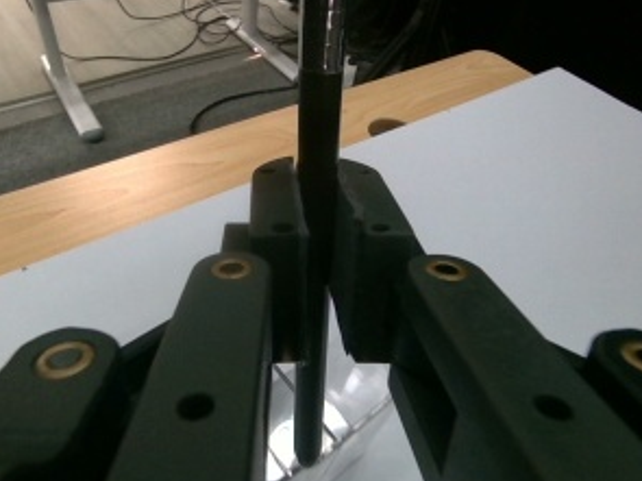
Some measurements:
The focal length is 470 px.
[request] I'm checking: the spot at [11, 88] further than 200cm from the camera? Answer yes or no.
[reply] No
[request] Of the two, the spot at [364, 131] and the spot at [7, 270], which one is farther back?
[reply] The spot at [364, 131]
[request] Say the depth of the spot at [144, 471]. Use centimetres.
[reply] 4.6cm
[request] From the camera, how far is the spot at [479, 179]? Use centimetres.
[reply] 41.4cm
